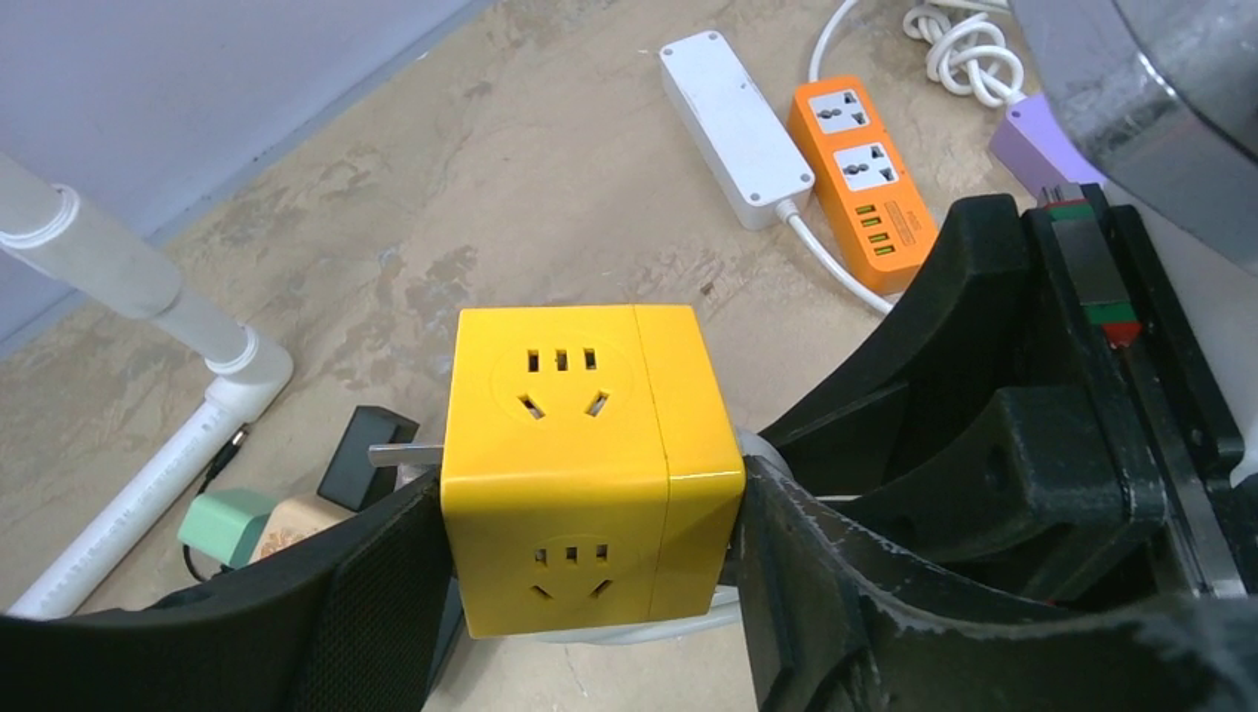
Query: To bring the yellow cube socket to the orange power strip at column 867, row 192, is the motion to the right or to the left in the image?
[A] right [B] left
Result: [A] right
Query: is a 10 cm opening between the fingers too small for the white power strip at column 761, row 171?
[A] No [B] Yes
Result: [A] No
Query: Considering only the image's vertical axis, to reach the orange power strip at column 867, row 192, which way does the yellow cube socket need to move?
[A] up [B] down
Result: [A] up
